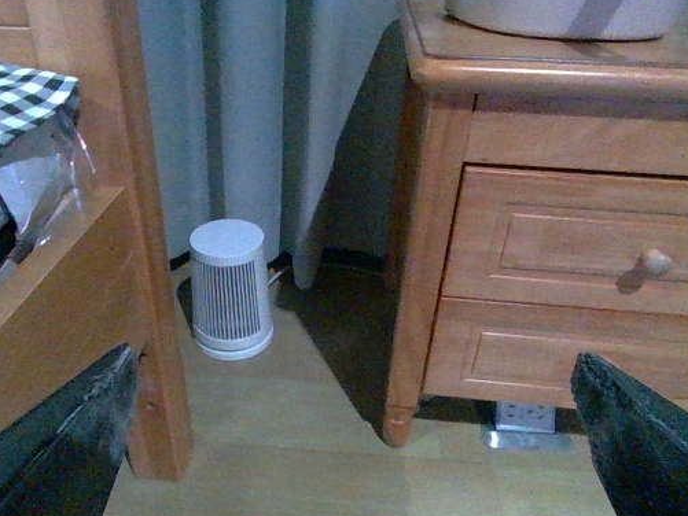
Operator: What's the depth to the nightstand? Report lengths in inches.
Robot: The image puts the nightstand at a depth of 19 in.
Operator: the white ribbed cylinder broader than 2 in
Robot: yes
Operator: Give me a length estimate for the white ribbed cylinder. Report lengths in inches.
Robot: End to end, the white ribbed cylinder spans about 9 in.
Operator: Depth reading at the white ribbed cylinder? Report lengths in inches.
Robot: The white ribbed cylinder appears at a camera distance of 32 in.
